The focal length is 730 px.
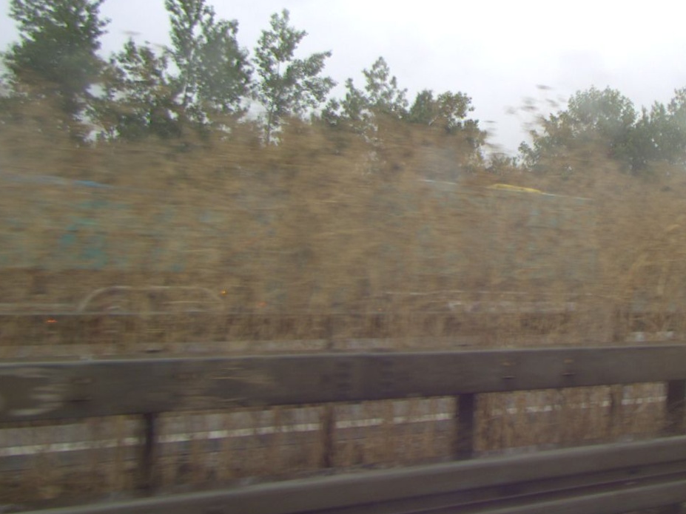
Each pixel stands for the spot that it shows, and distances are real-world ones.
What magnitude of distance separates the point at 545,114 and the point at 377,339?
1611 mm

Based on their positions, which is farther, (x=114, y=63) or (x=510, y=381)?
(x=114, y=63)

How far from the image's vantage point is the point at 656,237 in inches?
140

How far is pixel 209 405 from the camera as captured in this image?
107 inches

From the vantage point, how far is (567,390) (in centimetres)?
356

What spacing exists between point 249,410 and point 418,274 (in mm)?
1024

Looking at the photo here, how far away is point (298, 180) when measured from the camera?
3.68 meters

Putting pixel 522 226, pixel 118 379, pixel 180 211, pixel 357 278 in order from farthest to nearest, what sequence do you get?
pixel 522 226, pixel 180 211, pixel 357 278, pixel 118 379

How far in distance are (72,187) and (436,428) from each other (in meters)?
1.97

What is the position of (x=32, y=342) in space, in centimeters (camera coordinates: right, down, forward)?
(-117, 32, 307)

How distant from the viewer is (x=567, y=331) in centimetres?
412

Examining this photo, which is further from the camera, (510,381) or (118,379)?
(510,381)

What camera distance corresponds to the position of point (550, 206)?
12.1 feet

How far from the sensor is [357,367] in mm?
2959

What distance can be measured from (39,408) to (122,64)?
70.5 inches

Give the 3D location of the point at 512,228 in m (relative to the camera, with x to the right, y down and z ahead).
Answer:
(0.86, -0.14, 3.63)

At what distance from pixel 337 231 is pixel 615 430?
225cm

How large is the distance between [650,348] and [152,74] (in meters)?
2.69

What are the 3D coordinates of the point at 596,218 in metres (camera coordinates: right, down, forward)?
(1.36, -0.20, 3.78)

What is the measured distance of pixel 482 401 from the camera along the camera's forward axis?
3568 mm

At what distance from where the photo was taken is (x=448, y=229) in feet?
11.5

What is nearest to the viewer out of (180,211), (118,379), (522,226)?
(118,379)

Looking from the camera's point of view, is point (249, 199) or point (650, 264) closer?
point (249, 199)
